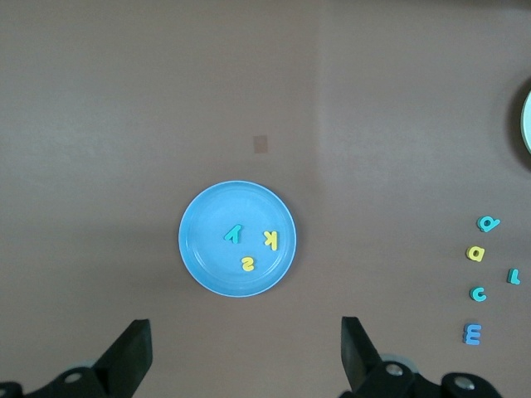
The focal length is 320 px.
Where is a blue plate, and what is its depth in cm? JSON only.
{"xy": [226, 223], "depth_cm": 56.0}
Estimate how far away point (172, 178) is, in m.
0.562
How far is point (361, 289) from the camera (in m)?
0.566
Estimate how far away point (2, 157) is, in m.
0.565
